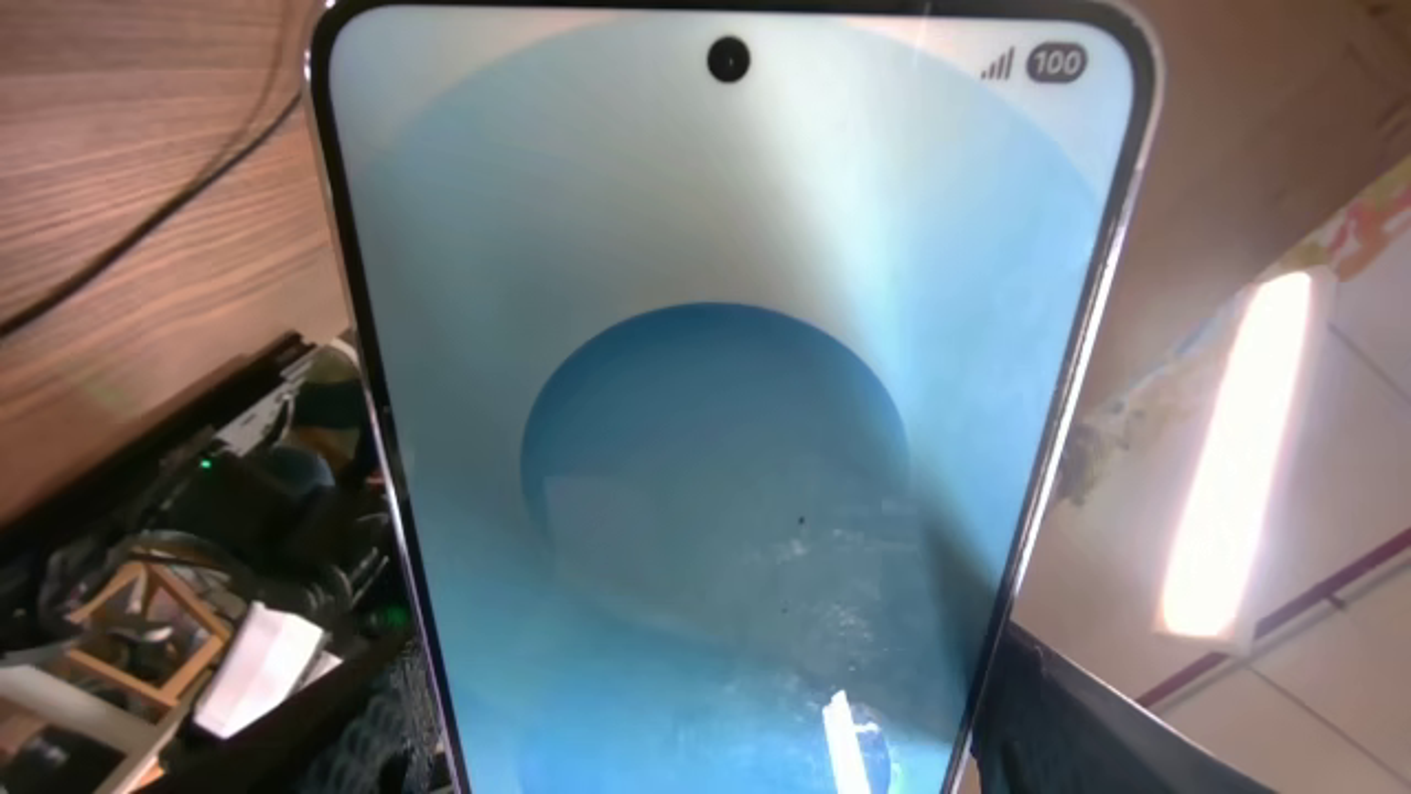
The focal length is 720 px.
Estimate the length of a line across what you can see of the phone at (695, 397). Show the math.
True size ≈ 7.3 cm
Edge pixels: (369, 397), (1072, 397)
Size in pixels = 1072 − 369 = 703 px
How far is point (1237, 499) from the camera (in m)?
2.382
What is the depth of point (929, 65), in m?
0.060
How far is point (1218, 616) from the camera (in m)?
2.355
